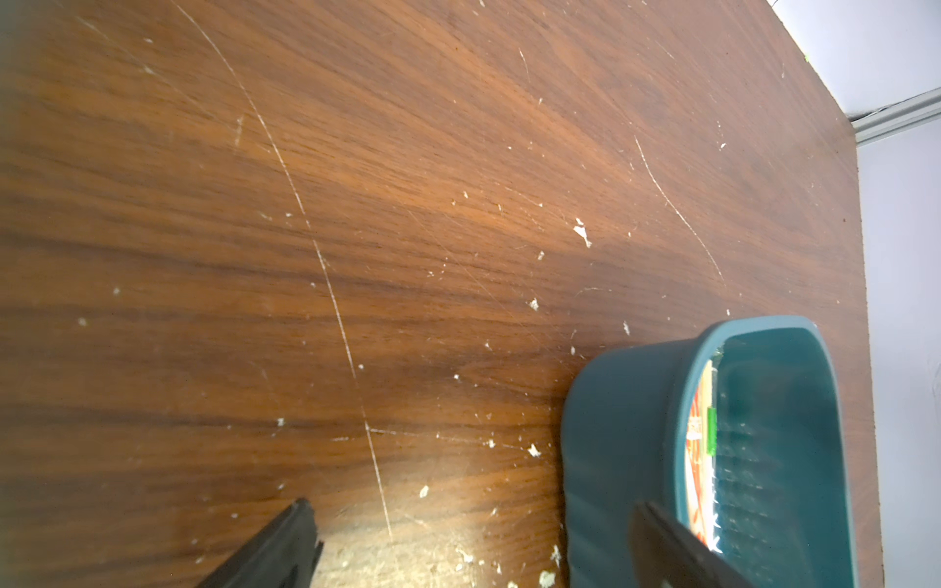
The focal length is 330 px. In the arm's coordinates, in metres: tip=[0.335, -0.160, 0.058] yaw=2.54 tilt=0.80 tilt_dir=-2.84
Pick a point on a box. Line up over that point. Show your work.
Box: pixel (611, 432)
Spot straight below the gripper: (416, 466)
Offset right in the image ≈ 0.063 m
Offset up in the image ≈ 0.012 m
Image right, in the arm's axes = (cos(yaw), sin(yaw)) = (cos(2.54), sin(2.54)) = (-0.824, 0.566)
Image up, in the arm's axes = (-sin(yaw), cos(yaw)) = (-0.566, -0.824)
Move = offset right × image right + offset up × image up = 0.063 × (-0.824, 0.566) + 0.012 × (-0.566, -0.824) = (-0.059, 0.026) m
New position = tip + move = (0.335, -0.160) + (-0.059, 0.026) = (0.276, -0.134) m
Distance to move = √((-0.059)² + 0.026²) = 0.064 m
Lined up before the move (within 0.02 m)? 0.064 ≥ 0.02, so no
